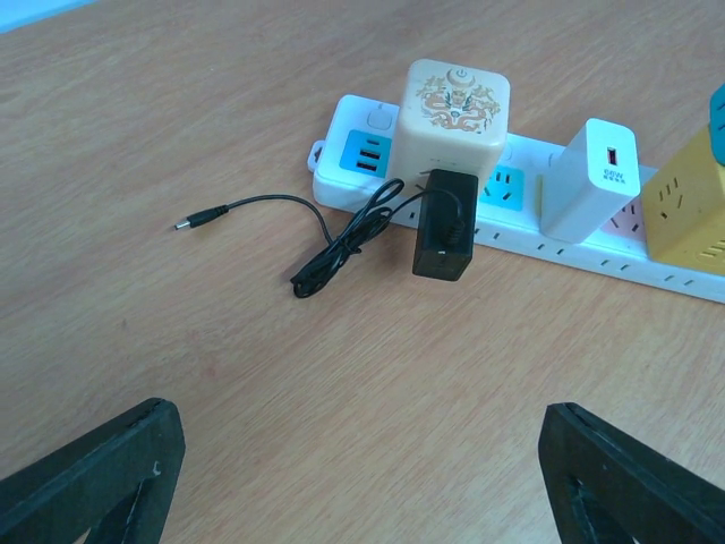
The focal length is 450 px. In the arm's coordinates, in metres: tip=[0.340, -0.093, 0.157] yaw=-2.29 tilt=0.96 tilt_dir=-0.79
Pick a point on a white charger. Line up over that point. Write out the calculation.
White charger: at (593, 180)
Going straight down, the gripper lands at: (335, 474)
Gap right in the picture ~ 0.123 m
Gap up in the picture ~ 0.133 m
Picture right, in the arm's axes = (cos(yaw), sin(yaw)) = (cos(-2.29), sin(-2.29)) = (-0.659, -0.752)
Picture up, in the arm's axes = (-sin(yaw), cos(yaw)) = (0.752, -0.659)
Move = gap right * picture right + gap up * picture up = 0.123 * (-0.659, -0.752) + 0.133 * (0.752, -0.659) = (0.019, -0.180) m
Goal = tip + move = (0.340, -0.093) + (0.019, -0.180) = (0.359, -0.273) m
Distance to move = sqrt(0.019**2 + (-0.180)**2) = 0.181 m
Lined up already (within 0.02 m)? 0.181 >= 0.02, so no
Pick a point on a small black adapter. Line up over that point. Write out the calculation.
Small black adapter: at (444, 244)
Going straight down, the gripper lands at: (335, 474)
Gap right in the picture ~ 0.047 m
Gap up in the picture ~ 0.100 m
Picture right, in the arm's axes = (cos(yaw), sin(yaw)) = (cos(-2.29), sin(-2.29)) = (-0.659, -0.752)
Picture up, in the arm's axes = (-sin(yaw), cos(yaw)) = (0.752, -0.659)
Move = gap right * picture right + gap up * picture up = 0.047 * (-0.659, -0.752) + 0.100 * (0.752, -0.659) = (0.044, -0.101) m
Goal = tip + move = (0.340, -0.093) + (0.044, -0.101) = (0.384, -0.194) m
Distance to move = sqrt(0.044**2 + (-0.101)**2) = 0.110 m
Lined up already (within 0.02 m)? 0.110 >= 0.02, so no
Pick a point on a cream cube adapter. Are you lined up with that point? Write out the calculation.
Cream cube adapter: at (451, 127)
Going straight down, the gripper lands at: (335, 474)
Gap right in the picture ~ 0.048 m
Gap up in the picture ~ 0.153 m
Picture right, in the arm's axes = (cos(yaw), sin(yaw)) = (cos(-2.29), sin(-2.29)) = (-0.659, -0.752)
Picture up, in the arm's axes = (-sin(yaw), cos(yaw)) = (0.752, -0.659)
Move = gap right * picture right + gap up * picture up = 0.048 * (-0.659, -0.752) + 0.153 * (0.752, -0.659) = (0.083, -0.137) m
Goal = tip + move = (0.340, -0.093) + (0.083, -0.137) = (0.423, -0.230) m
Distance to move = sqrt(0.083**2 + (-0.137)**2) = 0.160 m
Lined up (within 0.02 m)? 0.160 >= 0.02, so no
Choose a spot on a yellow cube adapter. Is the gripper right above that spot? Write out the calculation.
Yellow cube adapter: at (683, 197)
Going straight down, the gripper lands at: (335, 474)
Gap right in the picture ~ 0.189 m
Gap up in the picture ~ 0.140 m
Picture right, in the arm's axes = (cos(yaw), sin(yaw)) = (cos(-2.29), sin(-2.29)) = (-0.659, -0.752)
Picture up, in the arm's axes = (-sin(yaw), cos(yaw)) = (0.752, -0.659)
Move = gap right * picture right + gap up * picture up = 0.189 * (-0.659, -0.752) + 0.140 * (0.752, -0.659) = (-0.019, -0.234) m
Goal = tip + move = (0.340, -0.093) + (-0.019, -0.234) = (0.321, -0.327) m
Distance to move = sqrt((-0.019)**2 + (-0.234)**2) = 0.235 m
Lined up (within 0.02 m)? 0.235 >= 0.02, so no
